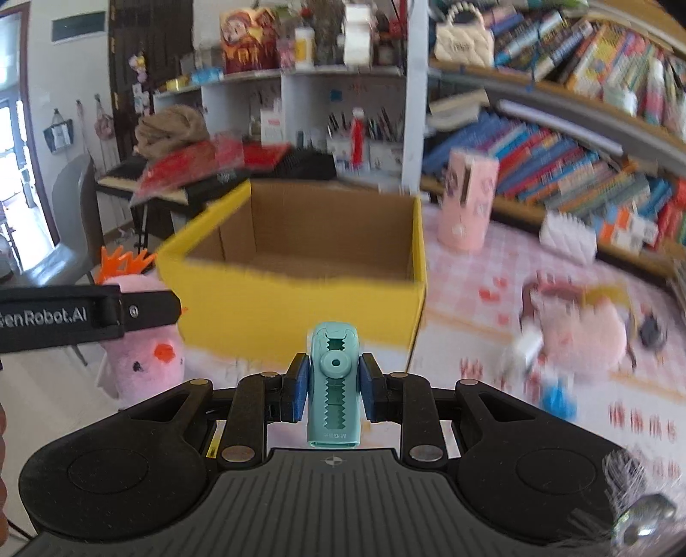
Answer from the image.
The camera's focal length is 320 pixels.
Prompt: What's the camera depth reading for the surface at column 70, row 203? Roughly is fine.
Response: 1016 mm.

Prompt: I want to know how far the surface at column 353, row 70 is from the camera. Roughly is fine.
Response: 657 mm.

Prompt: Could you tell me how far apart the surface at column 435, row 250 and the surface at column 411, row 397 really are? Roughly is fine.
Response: 458 mm.

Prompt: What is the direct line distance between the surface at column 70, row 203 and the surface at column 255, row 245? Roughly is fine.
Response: 1198 mm.

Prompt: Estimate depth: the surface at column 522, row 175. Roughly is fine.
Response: 600 mm.

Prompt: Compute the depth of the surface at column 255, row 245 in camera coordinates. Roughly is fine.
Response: 476 mm.

